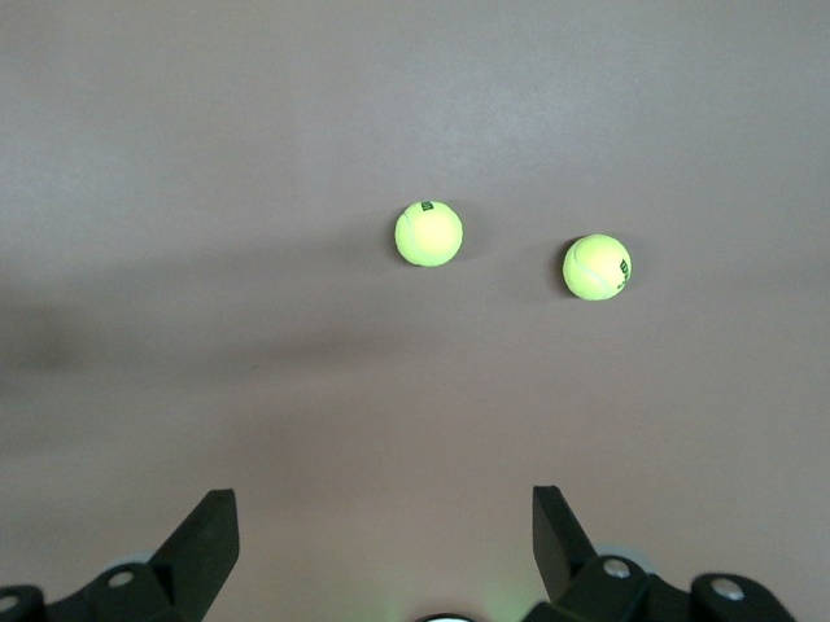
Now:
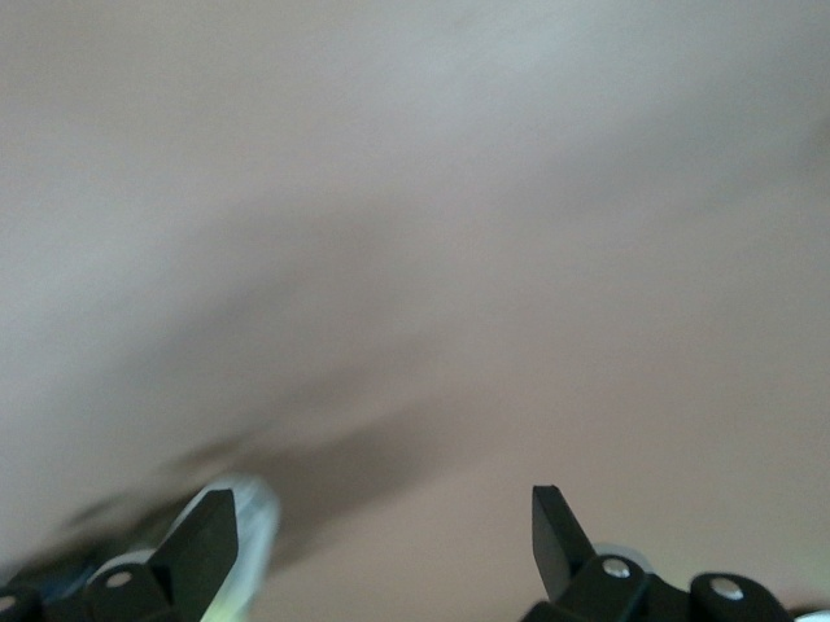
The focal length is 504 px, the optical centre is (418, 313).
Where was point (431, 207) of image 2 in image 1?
[246, 210]
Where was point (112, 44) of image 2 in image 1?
[64, 34]
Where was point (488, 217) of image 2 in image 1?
[284, 229]
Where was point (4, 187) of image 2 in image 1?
out of view
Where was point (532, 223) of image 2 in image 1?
[313, 244]
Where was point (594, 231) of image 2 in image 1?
[356, 265]
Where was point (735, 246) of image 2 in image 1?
[455, 311]
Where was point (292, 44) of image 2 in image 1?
[182, 75]
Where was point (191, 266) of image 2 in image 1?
[73, 191]
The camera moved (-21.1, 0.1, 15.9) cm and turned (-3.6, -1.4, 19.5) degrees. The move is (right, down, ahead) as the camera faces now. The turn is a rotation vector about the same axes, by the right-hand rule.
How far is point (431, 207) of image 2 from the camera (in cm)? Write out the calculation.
Match in image 1: (246, 210)
Lens distortion: small
Corrected for the turn = (246, 210) rotated by (3.6, 1.4, -19.5) degrees = (228, 240)
Parallax in x = 228 − 431 = -203 px
Pixels from centre = 228 − 418 = -190 px
Depth = (focal length × move right − pixels from centre × move ahead) ÷ parallax = (504 × (-21.1) − (-190) × 15.9) ÷ (-203) = (-10634.4 − (-3021)) ÷ (-203) = -7613.4 ÷ (-203) = 37.5 cm
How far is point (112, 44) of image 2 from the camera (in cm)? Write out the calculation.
Match in image 1: (64, 34)
Lens distortion: small
Corrected for the turn = (64, 34) rotated by (3.6, 1.4, -19.5) degrees = (-6, 133)
Parallax in x = -6 − 112 = -118 px
Pixels from centre = -6 − 418 = -424 px
Depth = (focal length × move right − pixels from centre × move ahead) ÷ parallax = (504 × (-21.1) − (-424) × 15.9) ÷ (-118) = (-10634.4 − (-6741.6)) ÷ (-118) = -3892.8 ÷ (-118) = 33.0 cm
